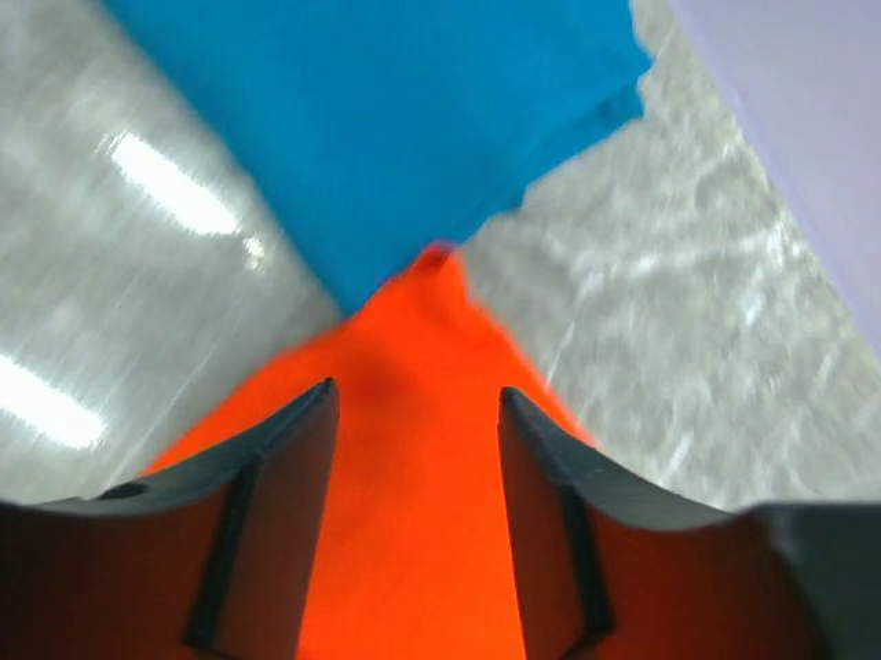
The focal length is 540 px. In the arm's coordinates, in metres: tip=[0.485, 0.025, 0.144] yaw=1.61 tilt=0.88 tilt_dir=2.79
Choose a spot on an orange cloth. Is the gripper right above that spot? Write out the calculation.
Orange cloth: at (415, 569)
Going straight down, the gripper lands at: (322, 348)
Offset right in the picture ≈ 0.051 m
Offset up in the picture ≈ -0.127 m
Picture right, in the arm's axes = (cos(yaw), sin(yaw)) = (cos(1.61), sin(1.61)) = (-0.039, 0.999)
Picture up, in the arm's axes = (-sin(yaw), cos(yaw)) = (-0.999, -0.039)
Move = offset right × picture right + offset up × picture up = 0.051 × (-0.039, 0.999) + (-0.127) × (-0.999, -0.039) = (0.125, 0.056) m
Target = tip + move = (0.485, 0.025) + (0.125, 0.056) = (0.610, 0.081) m
Length of the move = √(0.125² + 0.056²) = 0.137 m
Lined up (within 0.02 m)? 0.137 ≥ 0.02, so no
